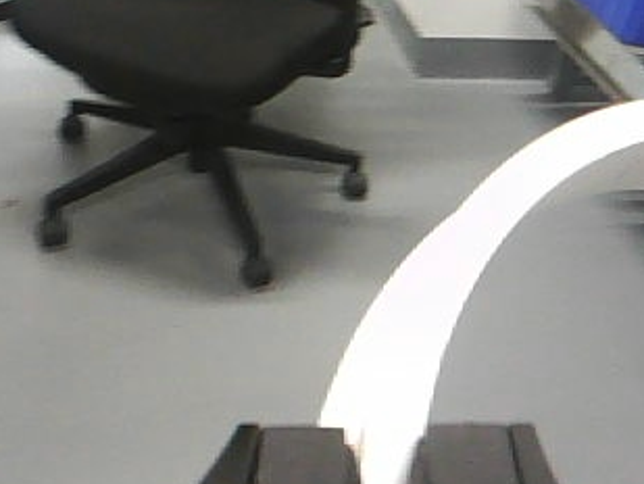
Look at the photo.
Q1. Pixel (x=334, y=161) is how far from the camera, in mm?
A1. 2029

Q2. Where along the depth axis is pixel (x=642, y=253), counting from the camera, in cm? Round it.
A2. 202

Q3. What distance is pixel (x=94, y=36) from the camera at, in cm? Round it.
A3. 164

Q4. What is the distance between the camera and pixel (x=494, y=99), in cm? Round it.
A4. 250

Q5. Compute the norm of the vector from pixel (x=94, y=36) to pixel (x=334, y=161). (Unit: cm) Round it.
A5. 57

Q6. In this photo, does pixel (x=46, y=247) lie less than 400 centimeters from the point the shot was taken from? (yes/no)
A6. yes

